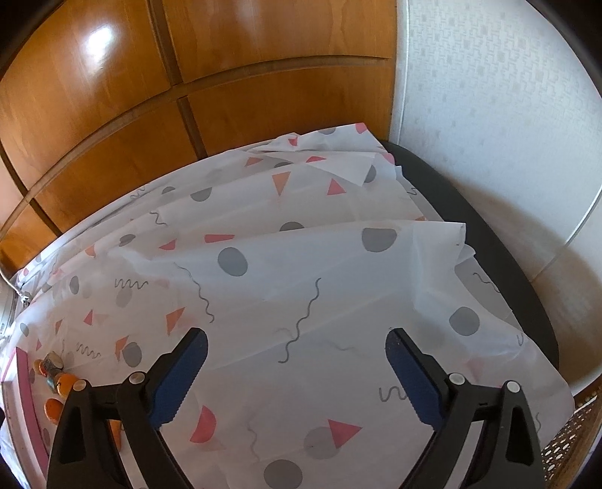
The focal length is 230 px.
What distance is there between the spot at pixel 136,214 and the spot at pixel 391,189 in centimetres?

39.5

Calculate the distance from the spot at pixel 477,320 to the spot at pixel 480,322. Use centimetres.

0.4

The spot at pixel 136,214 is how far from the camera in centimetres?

31.0

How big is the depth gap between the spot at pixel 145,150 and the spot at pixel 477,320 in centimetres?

14.5

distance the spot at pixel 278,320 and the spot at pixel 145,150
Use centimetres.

34.9

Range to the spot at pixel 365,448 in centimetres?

13.5

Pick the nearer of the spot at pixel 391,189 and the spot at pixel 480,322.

spot at pixel 480,322

